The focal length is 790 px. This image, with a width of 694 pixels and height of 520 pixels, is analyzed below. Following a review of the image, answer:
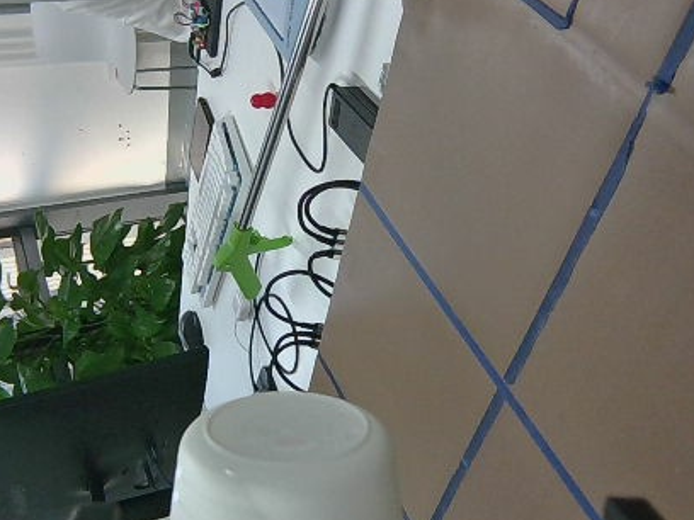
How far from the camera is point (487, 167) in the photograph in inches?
21.73

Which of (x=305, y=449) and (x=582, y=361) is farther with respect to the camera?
(x=582, y=361)

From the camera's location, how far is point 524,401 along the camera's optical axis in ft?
1.85

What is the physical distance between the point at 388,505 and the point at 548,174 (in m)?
0.34

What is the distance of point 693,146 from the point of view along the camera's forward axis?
1.316 ft

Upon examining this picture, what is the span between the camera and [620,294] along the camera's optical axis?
1.524ft

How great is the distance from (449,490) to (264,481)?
0.52 m

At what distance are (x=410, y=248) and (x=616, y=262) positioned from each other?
22.8cm

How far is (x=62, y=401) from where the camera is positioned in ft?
3.28

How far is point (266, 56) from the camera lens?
106.6 cm

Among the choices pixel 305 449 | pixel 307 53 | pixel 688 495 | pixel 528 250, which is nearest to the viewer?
pixel 305 449

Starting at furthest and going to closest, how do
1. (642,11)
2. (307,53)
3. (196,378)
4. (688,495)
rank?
(196,378), (307,53), (688,495), (642,11)

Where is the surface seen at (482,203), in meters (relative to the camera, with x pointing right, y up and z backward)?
(0.095, 0.040, -0.566)

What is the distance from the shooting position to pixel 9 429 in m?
1.00

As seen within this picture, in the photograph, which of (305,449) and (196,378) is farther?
(196,378)

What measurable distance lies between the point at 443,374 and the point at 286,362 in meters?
0.56

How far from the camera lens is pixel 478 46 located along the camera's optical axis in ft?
1.75

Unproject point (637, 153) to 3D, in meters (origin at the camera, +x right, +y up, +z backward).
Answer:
(0.155, 0.057, -0.434)

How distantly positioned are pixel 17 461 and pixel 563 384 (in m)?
0.82

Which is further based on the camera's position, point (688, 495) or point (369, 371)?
point (369, 371)

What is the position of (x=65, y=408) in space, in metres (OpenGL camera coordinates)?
(-0.365, -0.193, -1.012)

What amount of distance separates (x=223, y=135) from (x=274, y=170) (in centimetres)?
15.9

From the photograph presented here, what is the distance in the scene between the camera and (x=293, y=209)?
1068 millimetres
